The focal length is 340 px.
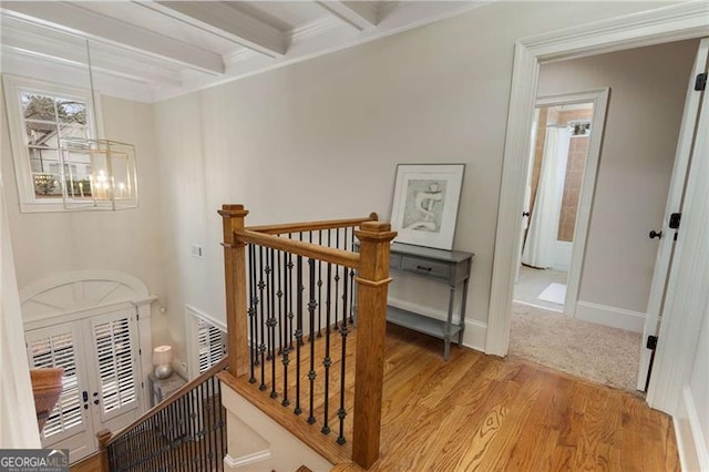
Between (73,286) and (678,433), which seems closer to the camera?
(678,433)

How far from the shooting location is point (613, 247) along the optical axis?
3.03 metres

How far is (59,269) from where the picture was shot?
4672 mm

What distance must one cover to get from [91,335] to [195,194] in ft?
8.83

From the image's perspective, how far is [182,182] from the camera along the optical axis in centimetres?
506

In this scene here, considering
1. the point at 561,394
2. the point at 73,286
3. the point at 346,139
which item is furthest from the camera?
the point at 73,286

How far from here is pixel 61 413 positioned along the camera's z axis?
480 cm

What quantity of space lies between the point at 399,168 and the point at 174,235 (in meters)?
4.25

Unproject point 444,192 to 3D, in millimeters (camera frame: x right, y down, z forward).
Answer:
(685, -332, 2545)

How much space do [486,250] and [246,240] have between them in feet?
5.42

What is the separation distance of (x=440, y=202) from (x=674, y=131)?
1979 millimetres

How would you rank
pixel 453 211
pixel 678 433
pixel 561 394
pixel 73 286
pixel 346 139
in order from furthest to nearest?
pixel 73 286
pixel 346 139
pixel 453 211
pixel 561 394
pixel 678 433

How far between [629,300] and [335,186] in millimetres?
2860

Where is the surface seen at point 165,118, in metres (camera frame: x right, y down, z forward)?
(-2.89, -1.81, 5.14)

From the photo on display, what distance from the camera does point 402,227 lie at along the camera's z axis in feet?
9.04

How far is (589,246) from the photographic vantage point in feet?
10.3

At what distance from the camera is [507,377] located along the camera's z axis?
221 cm

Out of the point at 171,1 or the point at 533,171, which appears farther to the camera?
the point at 533,171

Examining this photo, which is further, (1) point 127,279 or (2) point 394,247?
(1) point 127,279

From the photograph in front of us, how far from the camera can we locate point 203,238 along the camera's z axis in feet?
16.0

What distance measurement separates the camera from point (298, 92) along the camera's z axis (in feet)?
11.3

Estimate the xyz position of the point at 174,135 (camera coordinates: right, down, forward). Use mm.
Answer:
(-2703, -1505, 5039)

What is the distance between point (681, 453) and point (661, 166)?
2201 millimetres
